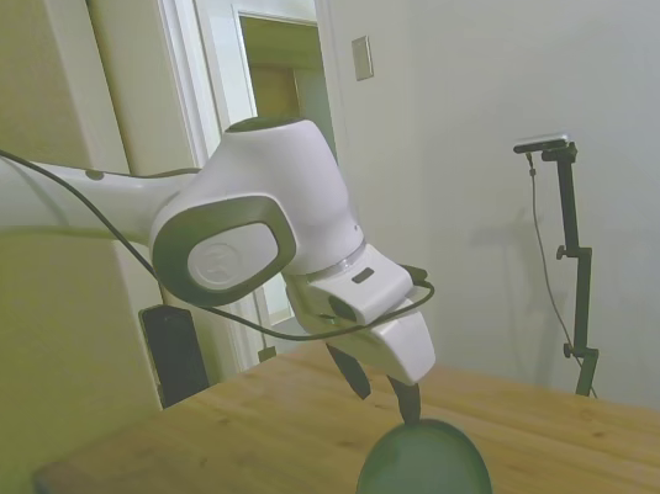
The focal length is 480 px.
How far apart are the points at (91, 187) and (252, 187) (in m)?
0.159
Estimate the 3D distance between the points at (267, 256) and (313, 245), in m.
0.048
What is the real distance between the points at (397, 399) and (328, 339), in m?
0.101
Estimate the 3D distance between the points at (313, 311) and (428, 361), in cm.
11.7
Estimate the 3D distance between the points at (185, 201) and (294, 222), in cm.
8.4
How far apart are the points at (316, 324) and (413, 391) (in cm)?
13.0
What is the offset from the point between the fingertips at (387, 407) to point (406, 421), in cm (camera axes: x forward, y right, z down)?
-4.9, 2.0, 0.4
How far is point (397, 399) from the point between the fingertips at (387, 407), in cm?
7.1
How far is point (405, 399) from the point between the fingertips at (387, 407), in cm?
7.3
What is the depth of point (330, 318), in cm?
47.2
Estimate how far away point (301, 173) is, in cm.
38.9
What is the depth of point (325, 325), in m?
0.522
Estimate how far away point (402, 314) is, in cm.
42.9
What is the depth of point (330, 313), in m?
0.445
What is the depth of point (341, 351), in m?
0.561
